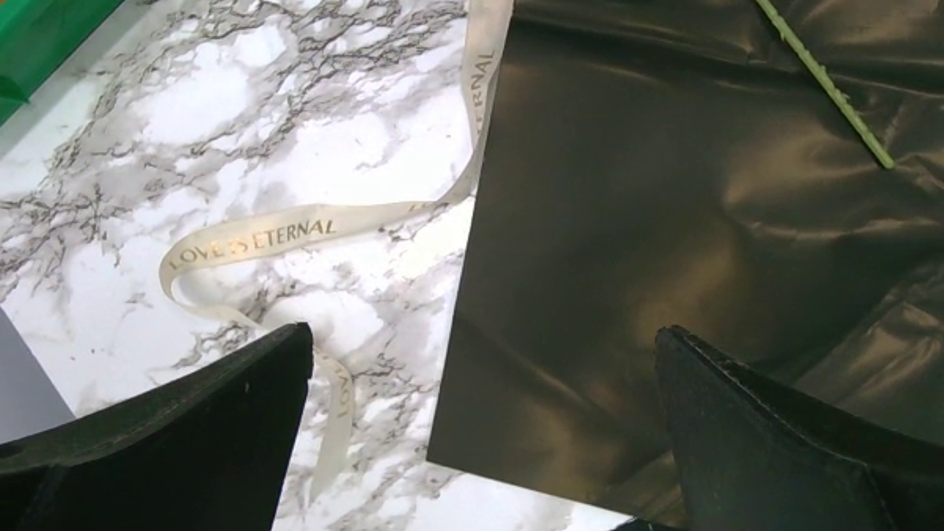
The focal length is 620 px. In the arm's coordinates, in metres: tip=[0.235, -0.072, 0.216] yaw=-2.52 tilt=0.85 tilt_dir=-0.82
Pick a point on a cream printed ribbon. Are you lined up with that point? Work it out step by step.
Cream printed ribbon: pixel (259, 236)
Going straight down, the gripper lands at: (547, 280)
Offset right in the image ≈ -0.173 m
Offset up in the image ≈ 0.026 m
Image right, in the arm's axes = (cos(yaw), sin(yaw)) = (cos(-2.52), sin(-2.52)) = (-0.813, -0.582)
Image up, in the arm's axes = (-sin(yaw), cos(yaw)) = (0.582, -0.813)
Move = offset right × image right + offset up × image up = -0.173 × (-0.813, -0.582) + 0.026 × (0.582, -0.813) = (0.156, 0.080) m
Target = tip + move = (0.235, -0.072) + (0.156, 0.080) = (0.391, 0.008) m
Length of the move = √(0.156² + 0.080²) = 0.175 m
Lined up (within 0.02 m)? 0.175 ≥ 0.02, so no
